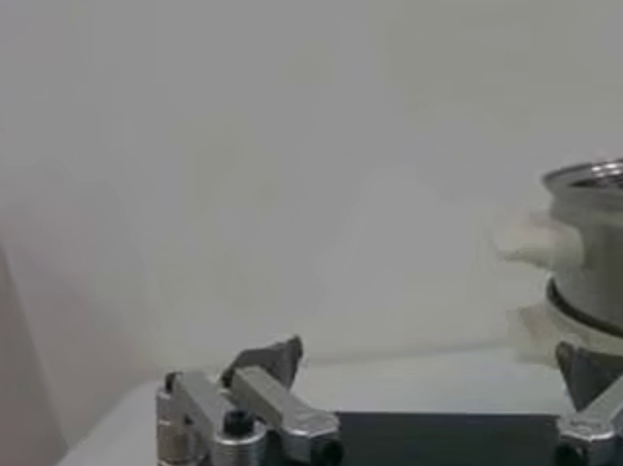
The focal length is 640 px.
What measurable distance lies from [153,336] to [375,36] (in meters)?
0.430

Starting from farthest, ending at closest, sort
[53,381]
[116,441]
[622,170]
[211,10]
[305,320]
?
[53,381] > [305,320] > [211,10] > [116,441] > [622,170]

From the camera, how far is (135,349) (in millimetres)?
798

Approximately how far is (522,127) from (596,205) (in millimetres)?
394

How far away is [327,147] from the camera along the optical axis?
714 mm

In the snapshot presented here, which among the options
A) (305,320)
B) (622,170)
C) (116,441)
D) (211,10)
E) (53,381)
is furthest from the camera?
(53,381)

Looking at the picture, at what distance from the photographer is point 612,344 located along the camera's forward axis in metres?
0.309

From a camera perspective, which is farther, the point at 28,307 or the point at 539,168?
the point at 28,307

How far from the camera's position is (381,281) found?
2.410 feet

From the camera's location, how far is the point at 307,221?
0.734 metres

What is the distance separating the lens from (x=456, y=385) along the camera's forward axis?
24.91 inches

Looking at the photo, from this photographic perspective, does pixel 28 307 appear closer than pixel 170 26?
No

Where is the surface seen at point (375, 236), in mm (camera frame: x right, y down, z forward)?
(74, 4, 726)

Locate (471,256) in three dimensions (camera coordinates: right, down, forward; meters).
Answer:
(0.182, 0.026, 0.713)

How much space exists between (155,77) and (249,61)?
0.346 feet

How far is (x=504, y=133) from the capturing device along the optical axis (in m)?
0.680

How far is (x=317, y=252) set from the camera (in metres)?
0.739

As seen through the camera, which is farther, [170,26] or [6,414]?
[6,414]

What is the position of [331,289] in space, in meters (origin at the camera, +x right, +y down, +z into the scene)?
(0.025, 0.064, 0.746)

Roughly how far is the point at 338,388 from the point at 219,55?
1.239 feet

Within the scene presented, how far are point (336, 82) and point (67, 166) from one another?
319mm

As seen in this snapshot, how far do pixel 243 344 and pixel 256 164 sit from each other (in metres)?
0.211

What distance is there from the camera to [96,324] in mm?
800
